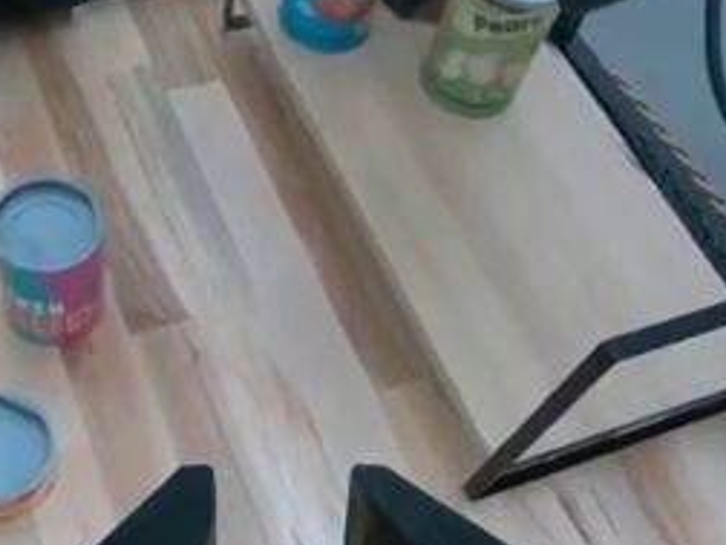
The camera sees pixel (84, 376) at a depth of 546 mm.
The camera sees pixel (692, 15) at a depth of 2306 mm.
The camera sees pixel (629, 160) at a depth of 679 mm.
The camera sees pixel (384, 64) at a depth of 679 mm.
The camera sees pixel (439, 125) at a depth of 657 mm.
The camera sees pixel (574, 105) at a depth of 696 mm.
